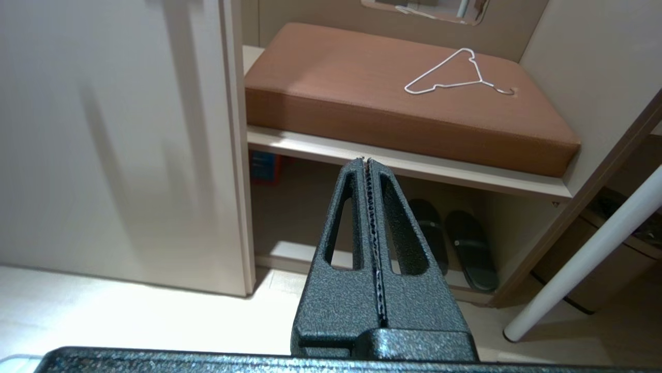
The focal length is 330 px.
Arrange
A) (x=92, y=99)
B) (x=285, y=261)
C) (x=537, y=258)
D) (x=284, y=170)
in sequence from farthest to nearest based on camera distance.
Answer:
(x=284, y=170) → (x=285, y=261) → (x=537, y=258) → (x=92, y=99)

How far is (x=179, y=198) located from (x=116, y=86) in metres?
0.229

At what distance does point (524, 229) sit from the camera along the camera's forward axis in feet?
2.595

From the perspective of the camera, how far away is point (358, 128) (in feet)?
2.206

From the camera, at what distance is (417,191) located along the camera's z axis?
44.95 inches

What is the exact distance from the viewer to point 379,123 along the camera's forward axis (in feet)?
2.163

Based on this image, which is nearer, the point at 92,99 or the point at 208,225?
the point at 92,99

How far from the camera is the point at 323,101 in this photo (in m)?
0.647

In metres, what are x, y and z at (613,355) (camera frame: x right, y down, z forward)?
(0.775, 0.457, 0.905)

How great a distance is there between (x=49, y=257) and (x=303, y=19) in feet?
3.018

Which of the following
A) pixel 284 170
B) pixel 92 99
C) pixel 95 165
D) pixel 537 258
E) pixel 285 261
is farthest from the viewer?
pixel 284 170

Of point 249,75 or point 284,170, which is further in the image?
point 284,170

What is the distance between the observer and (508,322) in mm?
905

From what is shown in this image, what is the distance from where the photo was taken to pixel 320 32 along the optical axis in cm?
91.2

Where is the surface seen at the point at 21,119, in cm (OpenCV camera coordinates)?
(-52.2, -11.6, 55.7)

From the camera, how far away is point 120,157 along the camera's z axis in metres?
0.592

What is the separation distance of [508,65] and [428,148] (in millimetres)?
445

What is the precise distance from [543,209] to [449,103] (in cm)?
31.9

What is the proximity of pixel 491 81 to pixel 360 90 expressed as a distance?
0.350 metres

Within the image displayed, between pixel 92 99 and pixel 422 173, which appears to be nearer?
pixel 92 99

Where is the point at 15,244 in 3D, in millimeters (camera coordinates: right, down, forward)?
(-758, 133, 794)

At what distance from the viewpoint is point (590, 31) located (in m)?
0.671

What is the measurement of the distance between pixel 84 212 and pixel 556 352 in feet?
3.957
